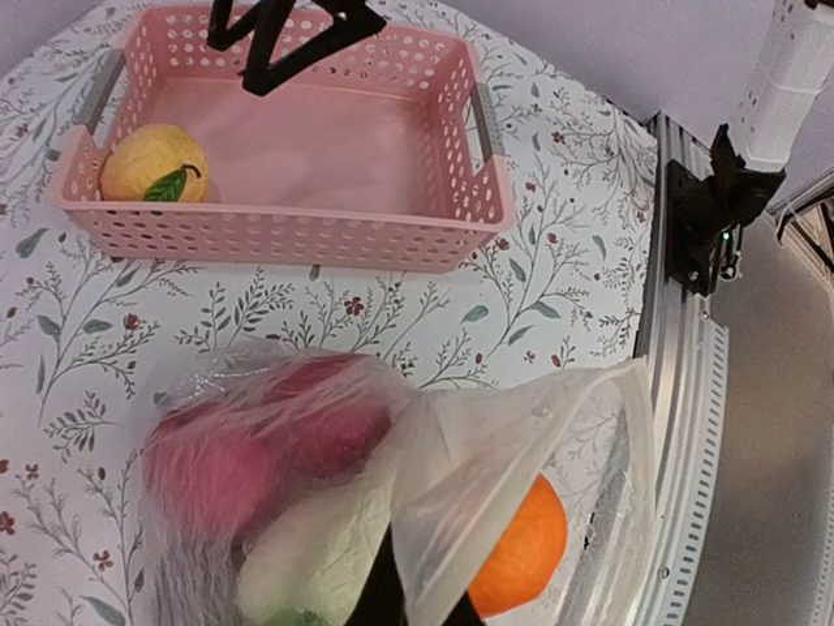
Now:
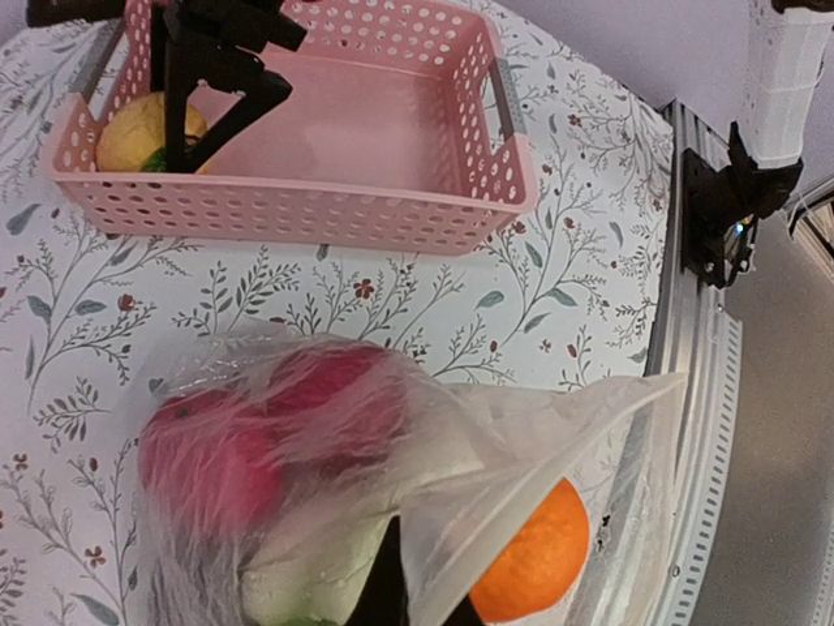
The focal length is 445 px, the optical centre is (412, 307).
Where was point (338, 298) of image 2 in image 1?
[329, 315]
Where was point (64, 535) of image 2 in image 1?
[74, 540]
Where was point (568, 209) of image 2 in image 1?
[552, 224]
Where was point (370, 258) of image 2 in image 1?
[360, 277]
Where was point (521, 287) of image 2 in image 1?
[505, 301]
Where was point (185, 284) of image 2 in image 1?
[186, 304]
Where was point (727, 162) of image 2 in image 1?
[711, 171]
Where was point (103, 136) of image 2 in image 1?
[107, 165]
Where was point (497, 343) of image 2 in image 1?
[482, 355]
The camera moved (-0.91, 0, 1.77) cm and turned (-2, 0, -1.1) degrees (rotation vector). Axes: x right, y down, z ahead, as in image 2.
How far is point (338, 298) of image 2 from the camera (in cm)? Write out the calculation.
Match in image 1: (329, 315)
Lens distortion: small
Corrected for the turn = (329, 315) rotated by (2, 0, 1.1) degrees = (329, 298)
Shift in x = 329 - 338 = -9 px, too small to triangulate
Estimated depth ≈ 28.9 cm
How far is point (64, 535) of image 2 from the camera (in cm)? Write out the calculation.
Match in image 1: (74, 540)
Lens distortion: too large to triangulate
Estimated depth ≈ 18.7 cm
